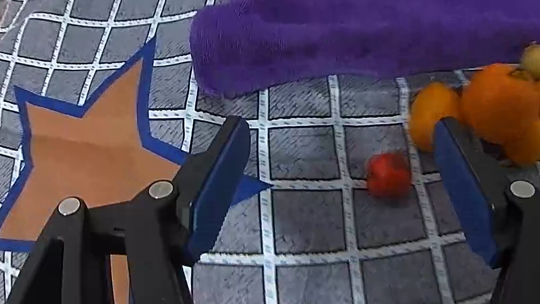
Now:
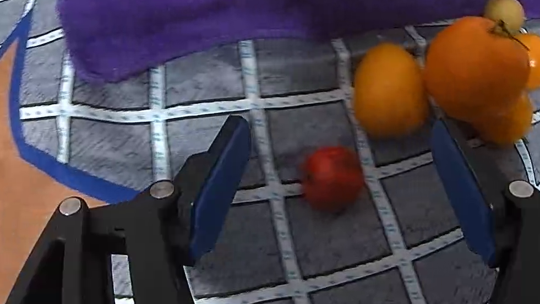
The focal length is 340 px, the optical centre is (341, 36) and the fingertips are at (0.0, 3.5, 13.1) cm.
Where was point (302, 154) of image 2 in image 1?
[368, 160]
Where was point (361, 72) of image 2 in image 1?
[417, 103]
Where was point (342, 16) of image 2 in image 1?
[406, 60]
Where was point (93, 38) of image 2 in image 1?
[219, 66]
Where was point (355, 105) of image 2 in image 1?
[410, 127]
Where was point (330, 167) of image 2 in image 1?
[388, 167]
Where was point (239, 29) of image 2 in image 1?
[329, 66]
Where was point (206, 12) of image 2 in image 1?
[304, 52]
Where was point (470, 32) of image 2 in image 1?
[494, 75]
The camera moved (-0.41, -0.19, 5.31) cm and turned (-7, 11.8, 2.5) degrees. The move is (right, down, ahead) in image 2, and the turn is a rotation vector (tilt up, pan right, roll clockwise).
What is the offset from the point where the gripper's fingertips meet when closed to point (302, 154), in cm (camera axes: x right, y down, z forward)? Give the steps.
Same point in image 1: (368, 160)
Lens distortion: small
Corrected for the turn = (368, 160) rotated by (7, -11.8, -2.5) degrees = (302, 115)
Shift in y = 115 - 154 = -39 px
Pixels from centre = 115 - 36 = 79 px
Depth = (focal length * move down - pixels from centre * move ahead) / shift = (340 * (-0.19) - 79 * 5.31) / (-39) = (-64.6 - 419.49) / (-39) = -484.09 / (-39) = 12.4 cm
Right of the camera: about -1.5 cm
Down from the camera: about 4.5 cm
Offset = (right, down, depth) - fingertips = (-1.5, 4.5, 12.4) - (0.0, 3.5, 13.1) = (-1.5, 1.0, -0.7) cm
Is that point where the fingertips would close? yes
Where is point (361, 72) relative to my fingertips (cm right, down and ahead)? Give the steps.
Same point in image 1: (417, 103)
Lens distortion: too large to triangulate
Depth by eye: about 14.0 cm
Right of the camera = (x - centre x) * depth / focal length = (361 - 341) * 14.0 / 340 = 0.8 cm
Down from the camera = (y - centre y) * depth / focal length = (72 - 36) * 14.0 / 340 = 1.5 cm
Offset = (right, down, depth) - fingertips = (0.8, 1.5, 14.0) - (0.0, 3.5, 13.1) = (0.8, -2.0, 0.9) cm
Is that point where the fingertips would close? maybe
